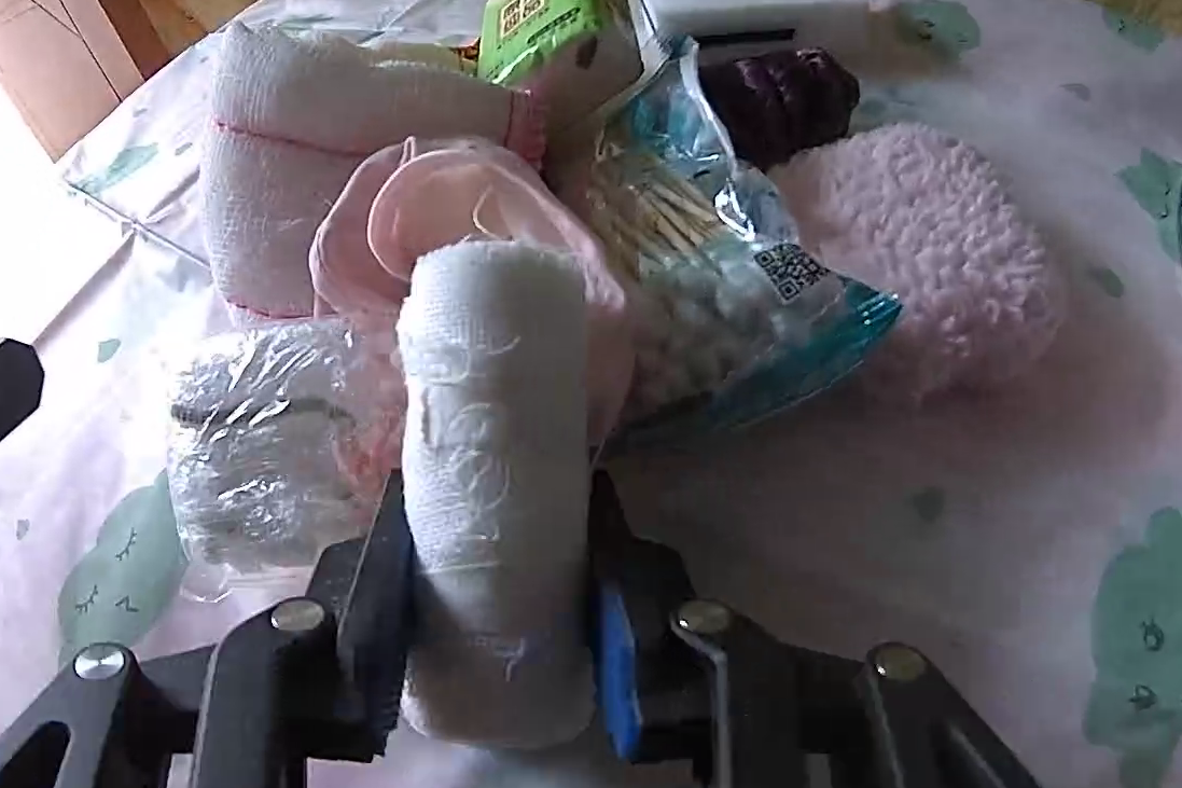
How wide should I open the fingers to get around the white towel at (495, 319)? approximately 1.1 in
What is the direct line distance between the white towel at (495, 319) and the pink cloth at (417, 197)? approximately 1.9 in
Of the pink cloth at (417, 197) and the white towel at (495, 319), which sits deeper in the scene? the pink cloth
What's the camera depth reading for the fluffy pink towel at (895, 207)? approximately 5.0 in
